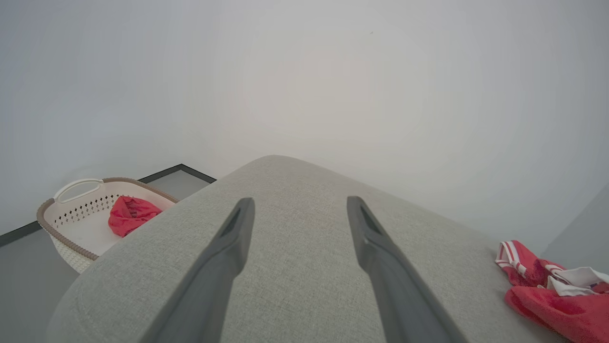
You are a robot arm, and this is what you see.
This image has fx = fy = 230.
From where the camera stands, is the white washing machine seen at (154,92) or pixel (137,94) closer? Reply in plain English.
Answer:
This image doesn't seem to have a white washing machine in it.
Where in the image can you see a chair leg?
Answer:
This image doesn't seem to have a chair leg in it.
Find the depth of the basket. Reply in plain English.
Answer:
It's about 49.1 cm away.
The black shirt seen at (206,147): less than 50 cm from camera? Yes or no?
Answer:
I can't spot any black shirt.
